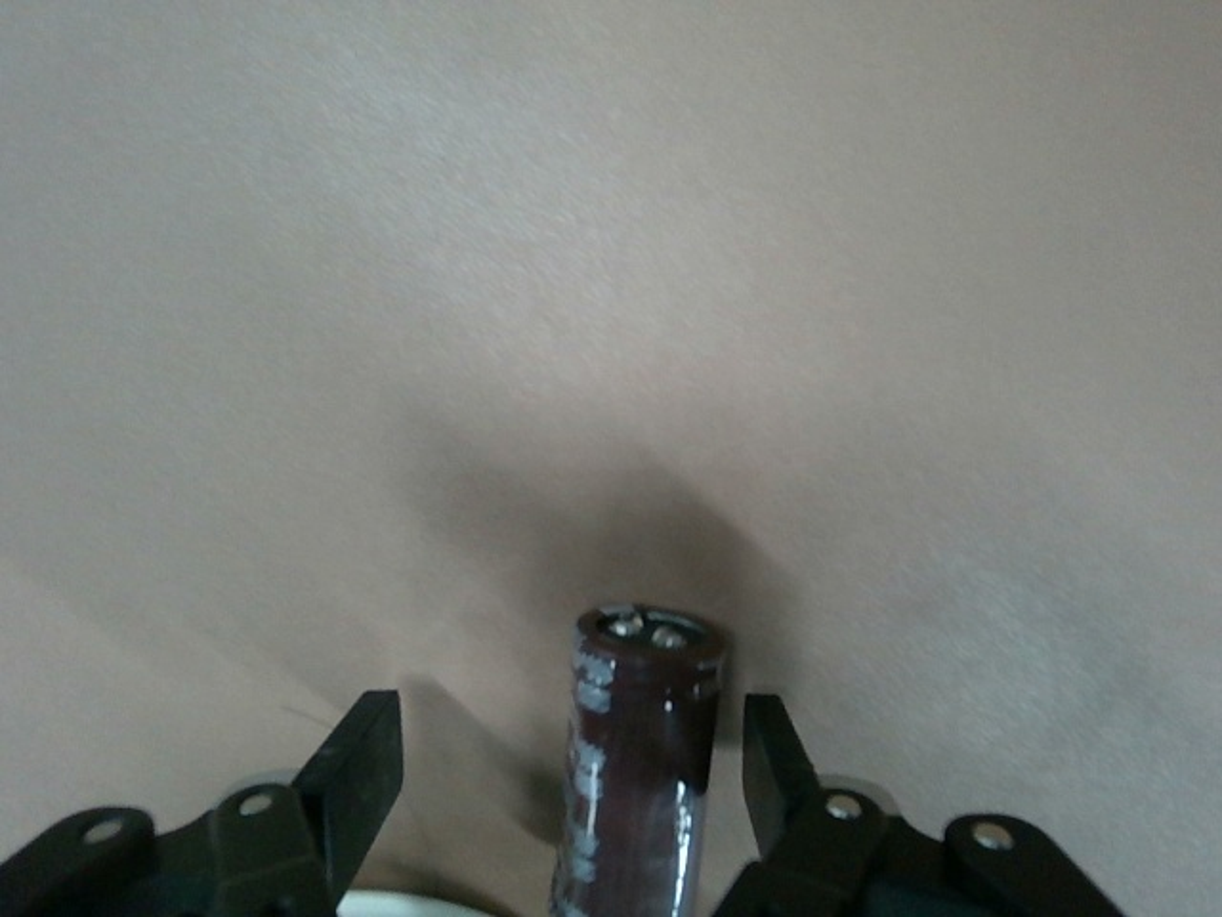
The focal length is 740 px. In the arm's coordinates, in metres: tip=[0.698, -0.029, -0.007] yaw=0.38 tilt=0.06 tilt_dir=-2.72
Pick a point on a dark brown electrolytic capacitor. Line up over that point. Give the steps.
Dark brown electrolytic capacitor: at (646, 663)
Spot straight below the gripper: (570, 746)
Error right in the image ≈ 0.018 m
Error up in the image ≈ 0.033 m
Image right, in the arm's axes = (cos(yaw), sin(yaw)) = (cos(0.38), sin(0.38)) = (0.929, 0.371)
Image up, in the arm's axes = (-sin(yaw), cos(yaw)) = (-0.371, 0.929)
Move = error right × image right + error up × image up = 0.018 × (0.929, 0.371) + 0.033 × (-0.371, 0.929) = (0.004, 0.037) m
Goal = tip + move = (0.698, -0.029) + (0.004, 0.037) = (0.702, 0.008) m
Distance to move = √(0.004² + 0.037²) = 0.037 m
Already lined up (within 0.02 m)? 0.037 ≥ 0.02, so no
